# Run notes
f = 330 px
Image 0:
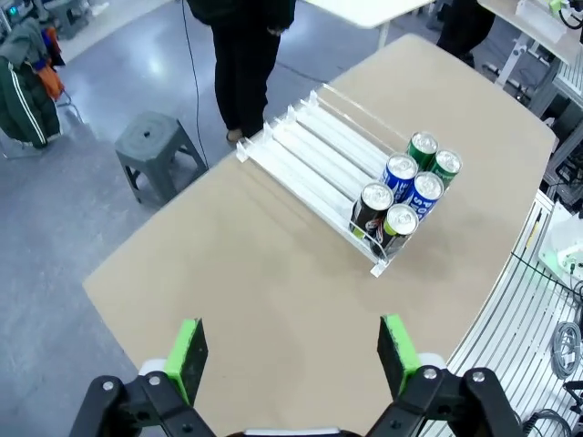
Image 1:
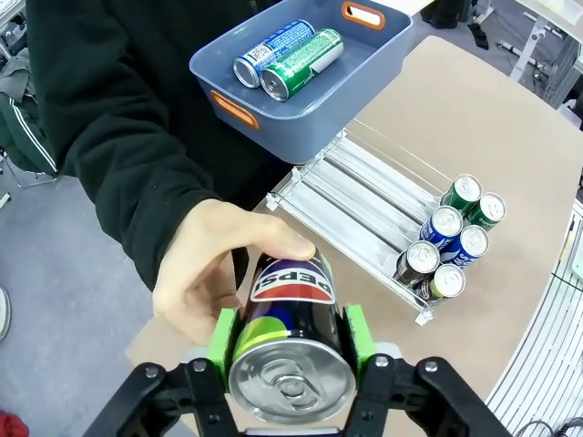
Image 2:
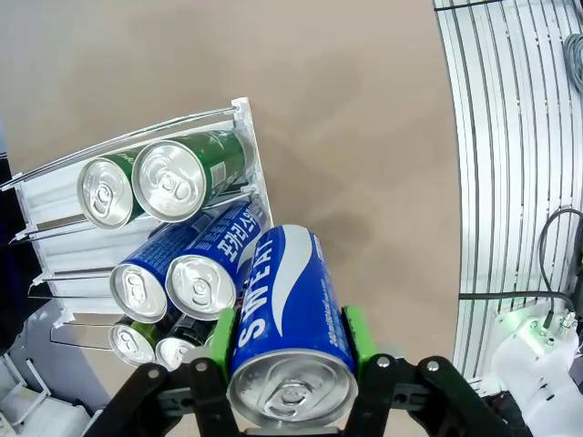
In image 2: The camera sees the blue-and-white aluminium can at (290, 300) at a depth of 13.0 centimetres.
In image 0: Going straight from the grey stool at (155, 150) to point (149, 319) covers 93.7 centimetres.
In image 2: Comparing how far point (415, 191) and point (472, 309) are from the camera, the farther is point (472, 309).
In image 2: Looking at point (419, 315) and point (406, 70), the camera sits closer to point (406, 70).
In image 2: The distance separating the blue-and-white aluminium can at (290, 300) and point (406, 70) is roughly 26.2 centimetres.
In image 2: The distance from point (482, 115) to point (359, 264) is 29.1 centimetres.
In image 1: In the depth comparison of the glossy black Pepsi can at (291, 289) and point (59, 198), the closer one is the glossy black Pepsi can at (291, 289).
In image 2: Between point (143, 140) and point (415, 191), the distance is 29.8 centimetres.
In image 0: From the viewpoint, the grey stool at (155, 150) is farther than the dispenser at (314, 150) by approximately 58.6 centimetres.
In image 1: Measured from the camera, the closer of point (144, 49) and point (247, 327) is point (247, 327).
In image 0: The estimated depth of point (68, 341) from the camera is 127.9 centimetres.
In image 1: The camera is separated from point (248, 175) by 62.9 centimetres.
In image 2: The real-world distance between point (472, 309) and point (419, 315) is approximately 21.5 centimetres.
